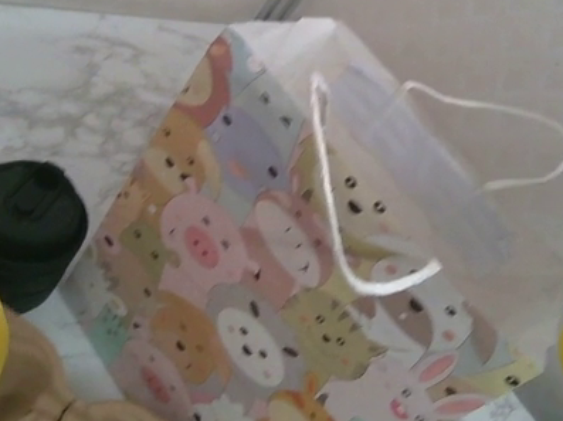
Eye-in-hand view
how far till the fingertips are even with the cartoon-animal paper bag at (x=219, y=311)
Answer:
About 0.165 m.
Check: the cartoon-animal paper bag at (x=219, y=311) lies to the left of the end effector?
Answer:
Yes.
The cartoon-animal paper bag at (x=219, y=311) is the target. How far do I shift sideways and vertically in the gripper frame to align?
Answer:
0.039 m to the left, then 0.170 m down.
